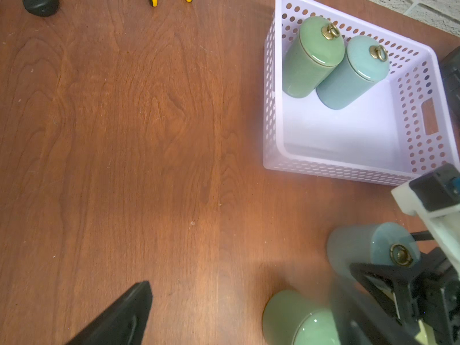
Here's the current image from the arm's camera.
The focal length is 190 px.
<question>how far do the fingers have to go forward to get to the blue-grey tea canister</question>
<answer>Roughly 0.111 m</answer>
<question>quick check: the blue-grey tea canister left or right of the tool tip</question>
<answer>Right</answer>
